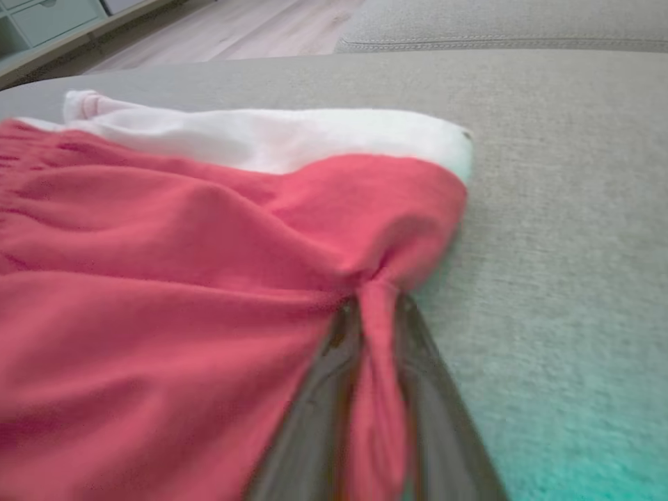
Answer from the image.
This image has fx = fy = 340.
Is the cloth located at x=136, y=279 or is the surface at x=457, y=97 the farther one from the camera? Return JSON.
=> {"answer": "surface at x=457, y=97"}
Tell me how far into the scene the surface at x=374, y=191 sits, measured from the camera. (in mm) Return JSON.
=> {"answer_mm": 100}
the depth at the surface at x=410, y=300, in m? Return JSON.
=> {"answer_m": 0.090}
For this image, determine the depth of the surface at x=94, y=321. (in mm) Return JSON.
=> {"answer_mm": 86}
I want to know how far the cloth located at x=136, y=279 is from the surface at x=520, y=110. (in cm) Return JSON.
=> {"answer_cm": 16.7}
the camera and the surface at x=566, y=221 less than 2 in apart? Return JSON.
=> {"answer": false}
